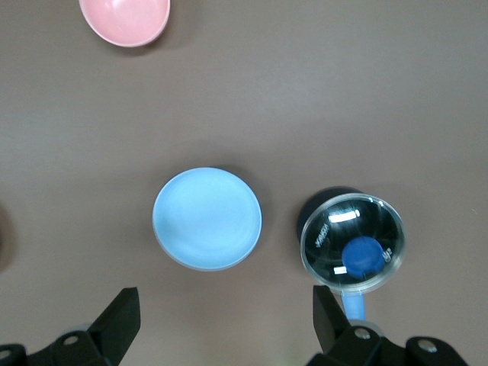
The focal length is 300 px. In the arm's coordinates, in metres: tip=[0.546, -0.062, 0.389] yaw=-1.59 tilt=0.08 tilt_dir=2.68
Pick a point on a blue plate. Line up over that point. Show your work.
Blue plate: pixel (207, 211)
Going straight down, the gripper lands at: (245, 176)
Gap right in the image ≈ -0.072 m
Gap up in the image ≈ -0.067 m
Image right, in the arm's axes = (cos(yaw), sin(yaw)) = (cos(-1.59), sin(-1.59)) = (-0.019, -1.000)
Image up, in the arm's axes = (-sin(yaw), cos(yaw)) = (1.000, -0.019)
Move = gap right · image right + gap up · image up = -0.072 · (-0.019, -1.000) + (-0.067) · (1.000, -0.019) = (-0.066, 0.073) m
New position = tip + move = (0.546, -0.062) + (-0.066, 0.073) = (0.480, 0.011) m
Length of the move = √((-0.066)² + 0.073²) = 0.098 m
Lined up to begin with (within 0.02 m)? 0.098 ≥ 0.02, so no
